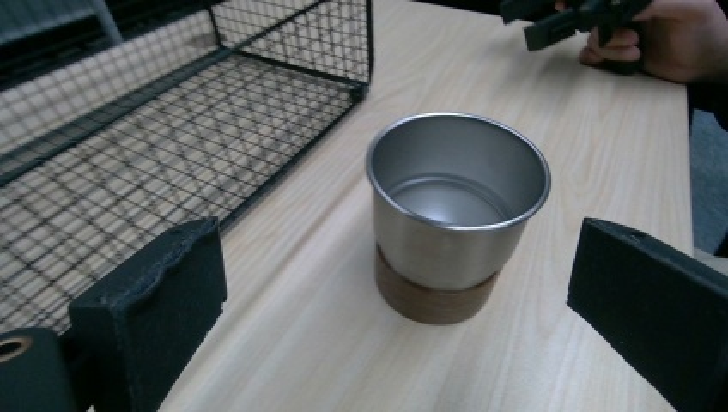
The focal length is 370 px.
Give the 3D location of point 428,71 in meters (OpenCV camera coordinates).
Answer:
(0.069, -0.145, 0.400)

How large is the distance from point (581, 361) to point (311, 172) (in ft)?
0.69

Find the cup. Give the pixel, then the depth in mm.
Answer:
(455, 213), 195 mm

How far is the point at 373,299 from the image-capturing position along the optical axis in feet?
0.69

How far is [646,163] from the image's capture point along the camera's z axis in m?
0.29

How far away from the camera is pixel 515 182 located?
0.602 ft

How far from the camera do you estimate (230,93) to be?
0.37 meters

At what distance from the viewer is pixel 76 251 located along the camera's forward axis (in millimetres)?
236

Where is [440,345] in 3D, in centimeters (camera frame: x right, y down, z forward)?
(3.9, 7.2, 19.2)

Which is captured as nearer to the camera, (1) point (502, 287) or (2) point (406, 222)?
(2) point (406, 222)

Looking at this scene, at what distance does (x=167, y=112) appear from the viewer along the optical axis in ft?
1.14

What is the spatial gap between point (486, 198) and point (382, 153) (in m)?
0.07

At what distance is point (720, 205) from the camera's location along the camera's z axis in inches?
42.75

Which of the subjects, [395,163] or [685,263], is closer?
[685,263]

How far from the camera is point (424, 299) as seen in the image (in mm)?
182

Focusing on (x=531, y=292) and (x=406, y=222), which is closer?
(x=406, y=222)

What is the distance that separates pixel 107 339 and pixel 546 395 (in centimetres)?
18.6

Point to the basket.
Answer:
(292, 33)

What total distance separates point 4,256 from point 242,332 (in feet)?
0.55
